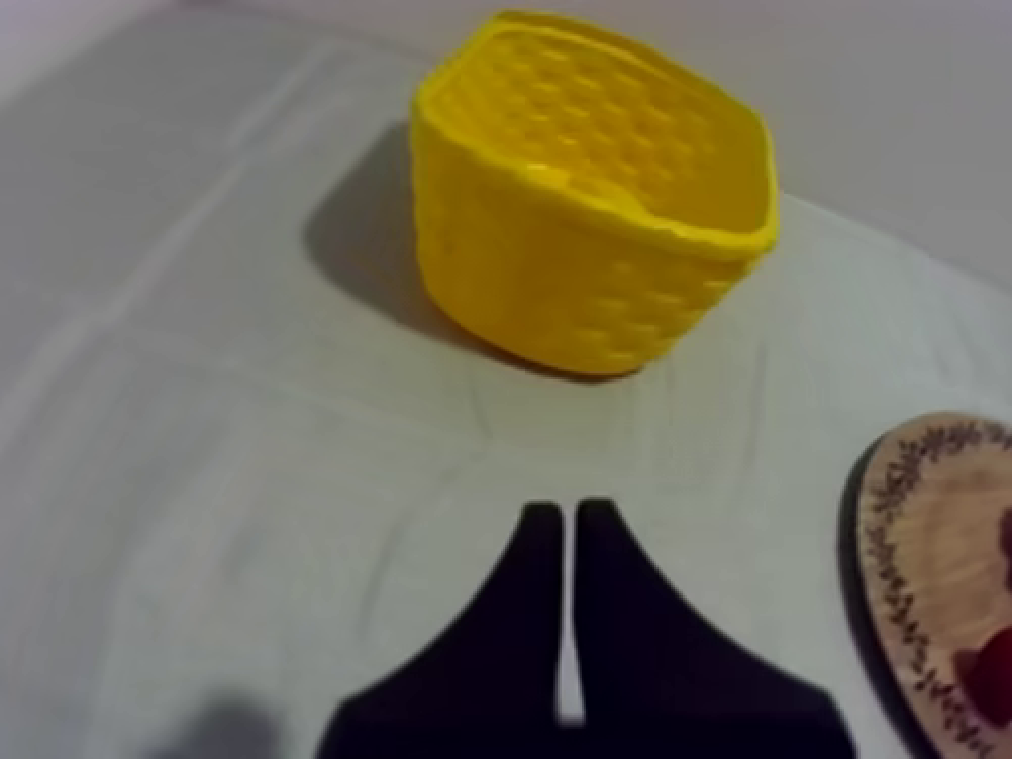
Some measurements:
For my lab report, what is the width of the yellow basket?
175 millimetres.
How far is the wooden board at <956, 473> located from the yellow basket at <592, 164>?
333 millimetres.
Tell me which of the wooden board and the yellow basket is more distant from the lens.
The yellow basket.
